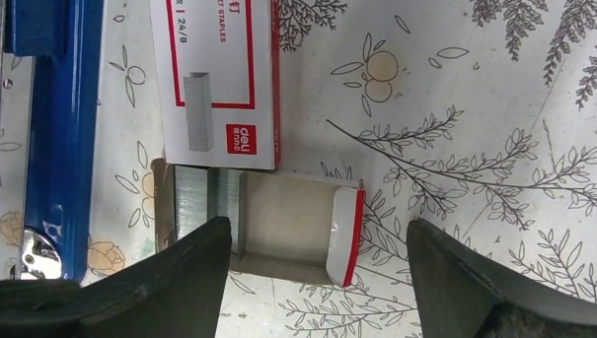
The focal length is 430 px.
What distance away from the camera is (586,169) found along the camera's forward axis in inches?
5.20

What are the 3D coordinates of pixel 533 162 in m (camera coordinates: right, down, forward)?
(0.077, -0.002, 0.135)

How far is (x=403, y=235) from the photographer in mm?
151

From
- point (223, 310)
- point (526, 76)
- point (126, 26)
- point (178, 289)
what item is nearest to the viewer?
point (178, 289)

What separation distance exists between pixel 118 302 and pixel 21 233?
0.358 ft

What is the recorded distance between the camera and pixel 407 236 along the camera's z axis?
0.490 ft

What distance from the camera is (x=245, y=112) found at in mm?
138

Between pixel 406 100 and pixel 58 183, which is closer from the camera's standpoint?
pixel 406 100

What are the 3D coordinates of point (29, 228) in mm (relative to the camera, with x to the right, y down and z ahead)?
(-102, 23, 166)

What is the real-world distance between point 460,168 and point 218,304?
3.53 inches

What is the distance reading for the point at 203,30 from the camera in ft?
0.43

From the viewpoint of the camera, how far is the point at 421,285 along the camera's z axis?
0.13m

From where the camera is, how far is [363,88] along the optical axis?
139 mm

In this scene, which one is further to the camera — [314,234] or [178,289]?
[314,234]

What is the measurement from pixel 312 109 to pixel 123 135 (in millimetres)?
72

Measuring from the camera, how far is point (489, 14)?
0.412 feet

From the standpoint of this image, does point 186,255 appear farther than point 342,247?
No

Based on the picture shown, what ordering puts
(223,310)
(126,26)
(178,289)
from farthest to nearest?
1. (223,310)
2. (126,26)
3. (178,289)

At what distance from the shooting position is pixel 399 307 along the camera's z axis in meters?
0.16

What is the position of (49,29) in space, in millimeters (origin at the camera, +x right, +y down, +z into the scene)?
(-79, -45, 140)

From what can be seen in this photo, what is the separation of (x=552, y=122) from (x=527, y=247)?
0.145 ft

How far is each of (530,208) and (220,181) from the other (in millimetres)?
107

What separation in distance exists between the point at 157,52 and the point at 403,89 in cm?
7.9
